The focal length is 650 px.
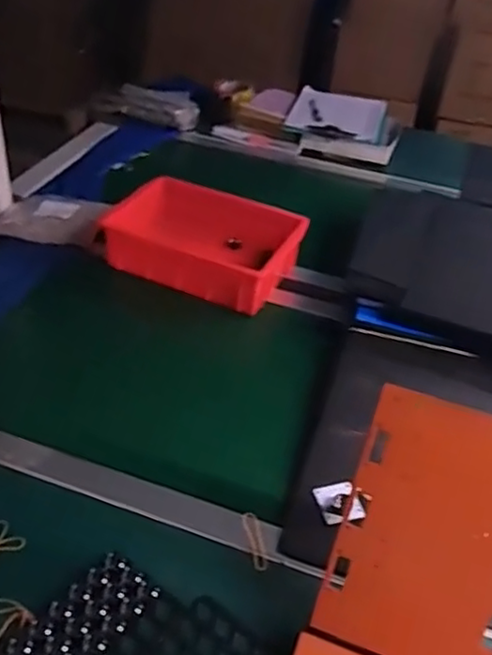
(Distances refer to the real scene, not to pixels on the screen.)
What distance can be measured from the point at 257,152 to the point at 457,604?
42.30 inches

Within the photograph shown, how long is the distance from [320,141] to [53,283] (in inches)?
26.05

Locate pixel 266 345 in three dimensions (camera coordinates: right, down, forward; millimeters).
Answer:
(36, 33, 1170)

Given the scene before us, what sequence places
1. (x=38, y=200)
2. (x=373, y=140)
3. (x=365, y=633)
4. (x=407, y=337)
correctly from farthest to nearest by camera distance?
(x=373, y=140) > (x=38, y=200) > (x=407, y=337) > (x=365, y=633)

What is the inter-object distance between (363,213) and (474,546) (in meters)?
0.68

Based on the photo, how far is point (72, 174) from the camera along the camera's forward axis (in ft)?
4.23

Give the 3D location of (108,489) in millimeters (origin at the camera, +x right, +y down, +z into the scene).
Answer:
(-163, 191, 757)

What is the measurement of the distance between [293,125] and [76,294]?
64.2cm

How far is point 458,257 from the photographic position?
104.5 cm

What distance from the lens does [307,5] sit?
2.57m

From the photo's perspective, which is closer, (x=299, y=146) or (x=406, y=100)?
(x=299, y=146)

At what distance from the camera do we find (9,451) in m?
0.75

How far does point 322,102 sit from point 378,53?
117.3 centimetres

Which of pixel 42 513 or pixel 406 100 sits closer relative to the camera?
pixel 42 513

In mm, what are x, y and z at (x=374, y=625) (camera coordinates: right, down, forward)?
(114, 265, 574)

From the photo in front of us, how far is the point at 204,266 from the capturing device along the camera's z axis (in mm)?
979

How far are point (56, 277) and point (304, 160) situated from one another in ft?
2.10

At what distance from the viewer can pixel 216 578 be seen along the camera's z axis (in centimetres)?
65.8

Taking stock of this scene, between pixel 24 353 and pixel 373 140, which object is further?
pixel 373 140

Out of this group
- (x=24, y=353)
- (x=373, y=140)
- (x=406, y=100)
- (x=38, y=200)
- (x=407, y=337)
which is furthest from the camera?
(x=406, y=100)

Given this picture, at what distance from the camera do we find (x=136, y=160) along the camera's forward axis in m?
1.36

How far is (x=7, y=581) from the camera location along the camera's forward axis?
63.6cm

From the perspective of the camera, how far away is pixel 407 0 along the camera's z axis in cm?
238.8
